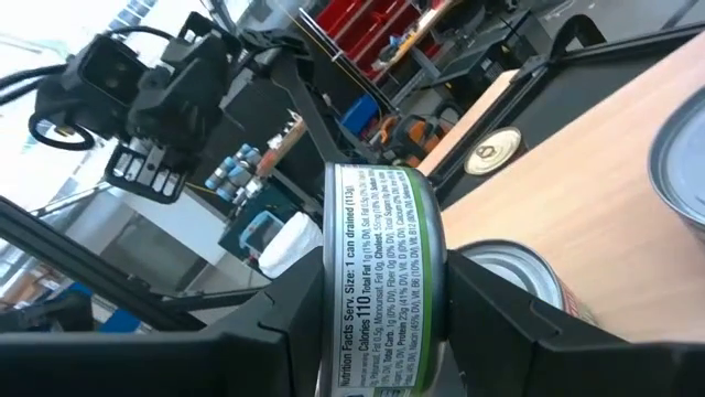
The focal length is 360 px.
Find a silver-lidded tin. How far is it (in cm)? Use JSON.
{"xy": [382, 227], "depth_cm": 9.4}
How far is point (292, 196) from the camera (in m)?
2.742
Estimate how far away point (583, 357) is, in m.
0.048
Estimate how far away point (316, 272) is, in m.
0.084
